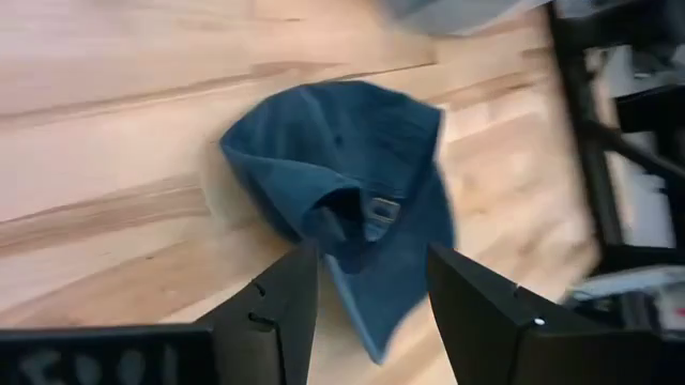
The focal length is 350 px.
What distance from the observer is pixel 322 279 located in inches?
11.79

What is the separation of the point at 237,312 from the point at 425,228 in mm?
286

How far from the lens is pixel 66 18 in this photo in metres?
0.211

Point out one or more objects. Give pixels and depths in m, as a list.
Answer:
- hat (348, 182): 0.220 m

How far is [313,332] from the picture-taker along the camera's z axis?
0.309ft

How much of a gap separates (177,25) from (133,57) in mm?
40

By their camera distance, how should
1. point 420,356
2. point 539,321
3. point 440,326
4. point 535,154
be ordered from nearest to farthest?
point 539,321 < point 440,326 < point 420,356 < point 535,154

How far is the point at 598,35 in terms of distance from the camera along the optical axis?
0.499m

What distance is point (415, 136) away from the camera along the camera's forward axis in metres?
0.317

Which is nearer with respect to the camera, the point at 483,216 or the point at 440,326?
the point at 440,326

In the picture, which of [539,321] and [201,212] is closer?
[539,321]

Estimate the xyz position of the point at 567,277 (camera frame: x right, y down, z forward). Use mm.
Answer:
(350, 128, 541)

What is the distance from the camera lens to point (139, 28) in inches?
9.17

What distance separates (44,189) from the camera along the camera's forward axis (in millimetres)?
200

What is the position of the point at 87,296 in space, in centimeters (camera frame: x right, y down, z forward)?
(-15.7, 6.1, 20.9)

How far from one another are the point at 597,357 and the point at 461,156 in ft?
1.281

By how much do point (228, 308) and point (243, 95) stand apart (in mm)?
237

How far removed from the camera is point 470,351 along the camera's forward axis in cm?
7.8
